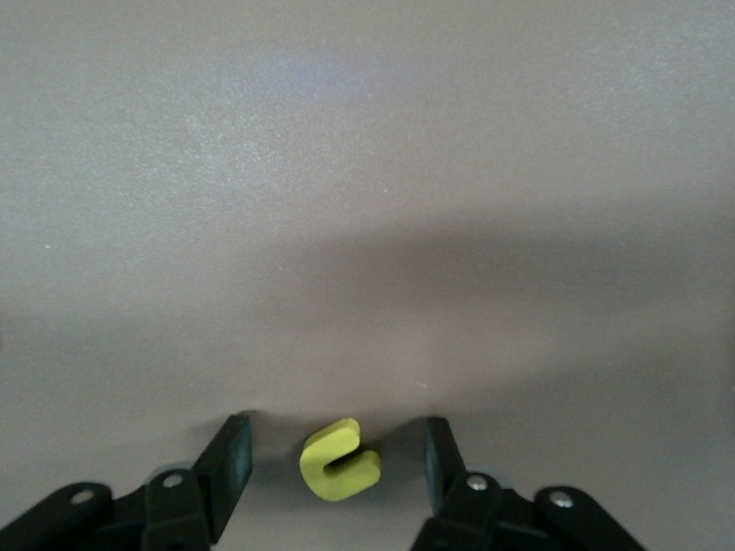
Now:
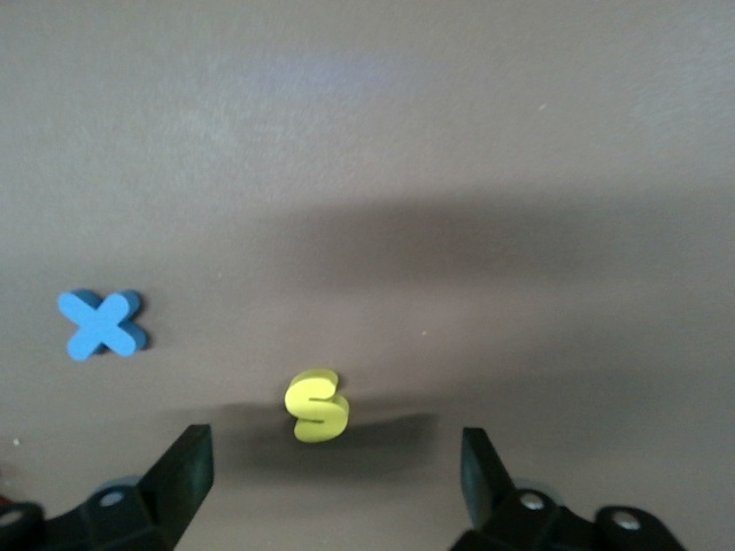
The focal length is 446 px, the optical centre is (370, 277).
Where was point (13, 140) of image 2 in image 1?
out of view
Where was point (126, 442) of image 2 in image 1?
out of view
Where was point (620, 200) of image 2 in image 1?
[219, 87]
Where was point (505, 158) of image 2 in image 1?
[93, 55]
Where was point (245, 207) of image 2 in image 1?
out of view
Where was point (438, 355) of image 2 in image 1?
[68, 272]
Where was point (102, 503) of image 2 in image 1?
on the gripper
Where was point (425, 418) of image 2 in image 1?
[70, 343]
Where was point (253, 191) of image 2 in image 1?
out of view
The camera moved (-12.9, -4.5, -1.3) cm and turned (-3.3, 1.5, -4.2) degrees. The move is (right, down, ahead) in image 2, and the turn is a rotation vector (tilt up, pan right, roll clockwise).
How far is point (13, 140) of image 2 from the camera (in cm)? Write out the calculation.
Match in image 1: out of view, so can't triangulate
Estimated depth: about 14.4 cm
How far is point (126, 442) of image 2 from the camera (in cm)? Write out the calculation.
Match in image 1: out of view, so can't triangulate
Estimated depth: about 16.6 cm
